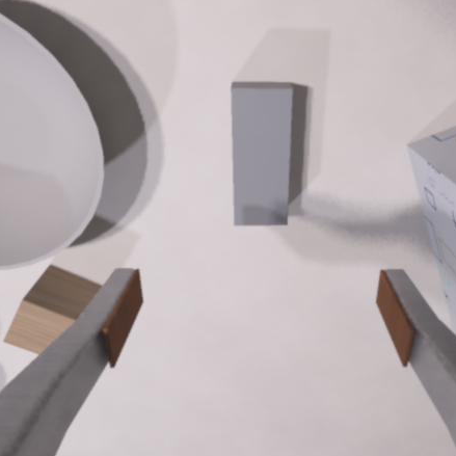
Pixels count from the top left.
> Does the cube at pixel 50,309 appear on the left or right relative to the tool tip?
left
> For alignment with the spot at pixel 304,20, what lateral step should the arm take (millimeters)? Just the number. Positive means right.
+28
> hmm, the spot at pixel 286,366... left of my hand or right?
right
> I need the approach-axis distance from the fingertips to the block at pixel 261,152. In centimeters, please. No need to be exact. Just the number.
11
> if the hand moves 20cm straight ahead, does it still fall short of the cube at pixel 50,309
No.
